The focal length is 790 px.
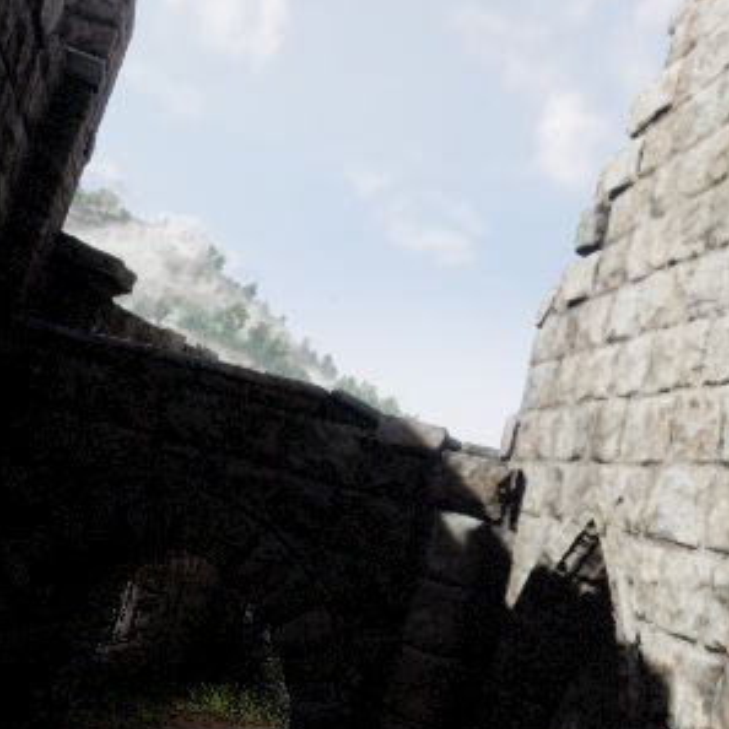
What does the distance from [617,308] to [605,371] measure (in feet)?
1.52

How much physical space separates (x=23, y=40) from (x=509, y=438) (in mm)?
4906

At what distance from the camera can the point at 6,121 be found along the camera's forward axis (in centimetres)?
599

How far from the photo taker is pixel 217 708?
48.7 ft

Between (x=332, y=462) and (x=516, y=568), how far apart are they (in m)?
1.67

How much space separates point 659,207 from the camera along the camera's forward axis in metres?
5.28

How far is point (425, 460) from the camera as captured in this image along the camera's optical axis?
630cm

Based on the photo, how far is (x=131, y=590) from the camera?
49.2ft

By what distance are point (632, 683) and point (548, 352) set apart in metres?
3.13

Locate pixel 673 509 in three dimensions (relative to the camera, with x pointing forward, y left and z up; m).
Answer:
(4.09, -1.59, -0.75)

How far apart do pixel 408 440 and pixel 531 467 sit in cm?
98

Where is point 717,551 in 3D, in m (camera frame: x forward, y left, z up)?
(3.65, -1.61, -0.86)

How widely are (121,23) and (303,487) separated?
16.6ft

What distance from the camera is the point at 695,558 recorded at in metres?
3.80

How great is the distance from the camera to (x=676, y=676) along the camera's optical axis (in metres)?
3.68

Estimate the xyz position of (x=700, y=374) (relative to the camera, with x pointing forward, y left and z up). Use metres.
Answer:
(4.21, -1.77, -0.05)

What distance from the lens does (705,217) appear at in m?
4.63

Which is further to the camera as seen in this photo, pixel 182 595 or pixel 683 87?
pixel 182 595

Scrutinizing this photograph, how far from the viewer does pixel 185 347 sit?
1462cm
